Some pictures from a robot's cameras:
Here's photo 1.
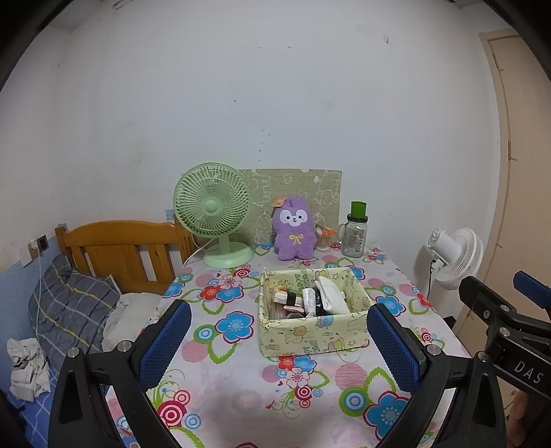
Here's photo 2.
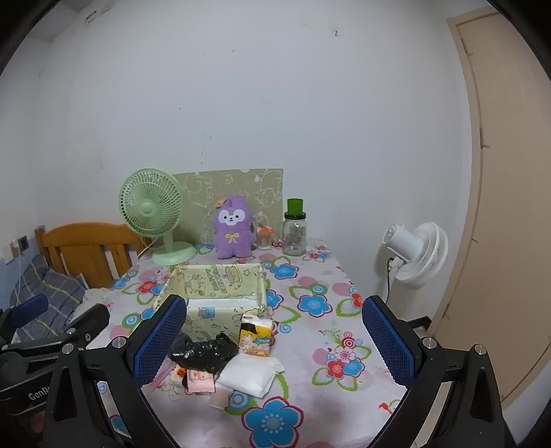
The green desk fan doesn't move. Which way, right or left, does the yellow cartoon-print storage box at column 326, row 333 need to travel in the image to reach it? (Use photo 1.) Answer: left
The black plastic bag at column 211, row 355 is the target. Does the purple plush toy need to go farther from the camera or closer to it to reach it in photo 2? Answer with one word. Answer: closer
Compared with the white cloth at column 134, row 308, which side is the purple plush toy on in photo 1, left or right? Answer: right
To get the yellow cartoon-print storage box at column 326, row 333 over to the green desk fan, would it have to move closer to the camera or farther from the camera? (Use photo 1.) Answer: farther
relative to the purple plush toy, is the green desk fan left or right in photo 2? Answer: left
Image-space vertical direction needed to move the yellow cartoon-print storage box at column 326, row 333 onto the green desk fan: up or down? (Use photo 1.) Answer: up
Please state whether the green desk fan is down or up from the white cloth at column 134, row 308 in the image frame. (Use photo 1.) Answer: up
